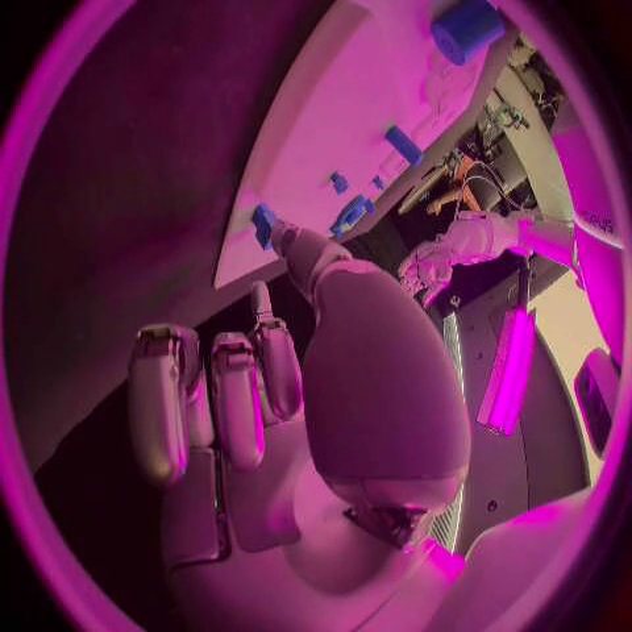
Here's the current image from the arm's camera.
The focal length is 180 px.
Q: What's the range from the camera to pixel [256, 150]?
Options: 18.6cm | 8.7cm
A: 8.7cm
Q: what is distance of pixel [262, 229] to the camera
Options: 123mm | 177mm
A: 123mm
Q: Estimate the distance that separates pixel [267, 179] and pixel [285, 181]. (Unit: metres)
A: 0.017m
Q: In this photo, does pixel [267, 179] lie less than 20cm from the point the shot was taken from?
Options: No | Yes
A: Yes
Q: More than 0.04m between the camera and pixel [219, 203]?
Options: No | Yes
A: Yes
